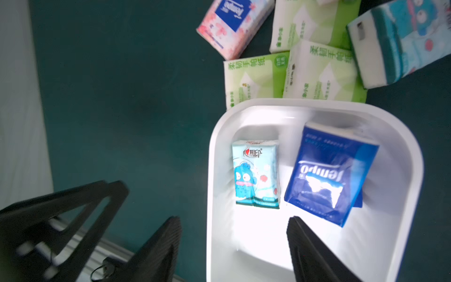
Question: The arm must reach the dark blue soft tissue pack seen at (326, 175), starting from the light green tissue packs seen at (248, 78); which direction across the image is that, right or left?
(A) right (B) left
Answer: A

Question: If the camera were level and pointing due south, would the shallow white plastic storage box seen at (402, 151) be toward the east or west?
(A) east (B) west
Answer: B

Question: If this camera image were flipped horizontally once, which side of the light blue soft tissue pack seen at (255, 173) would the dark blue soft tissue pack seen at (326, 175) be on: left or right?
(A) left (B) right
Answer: A

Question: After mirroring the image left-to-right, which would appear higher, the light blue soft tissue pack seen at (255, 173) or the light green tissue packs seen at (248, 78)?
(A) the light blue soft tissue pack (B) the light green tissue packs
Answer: B

